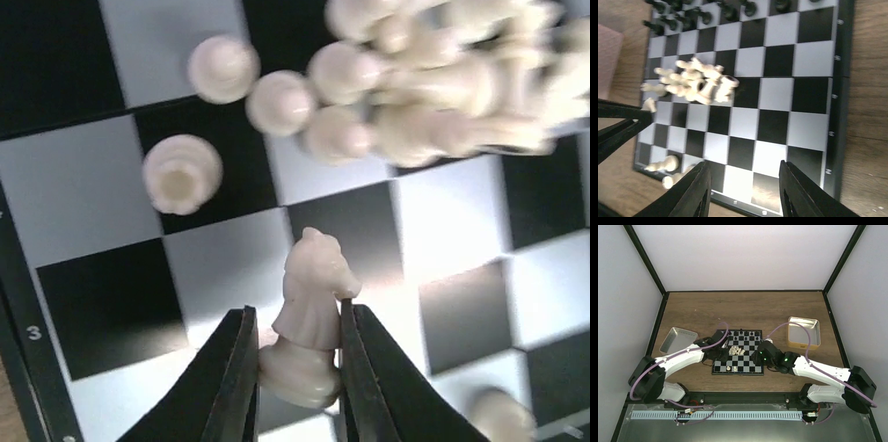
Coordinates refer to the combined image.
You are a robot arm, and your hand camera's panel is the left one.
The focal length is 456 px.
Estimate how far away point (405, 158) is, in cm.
11.8
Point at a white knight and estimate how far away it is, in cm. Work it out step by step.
Pixel: (314, 286)
Edge pixels: (292, 403), (328, 234)
Apparent span = sqrt((328 - 292)^2 + (403 - 234)^2) = 173 px
Physical span: about 3.4 cm
Distance = focal length * physical span / apparent span = 456 * 3.4 / 173 = 9.0 cm
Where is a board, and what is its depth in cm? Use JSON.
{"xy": [141, 36], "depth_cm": 10.9}
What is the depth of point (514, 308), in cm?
13.9
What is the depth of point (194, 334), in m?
0.120
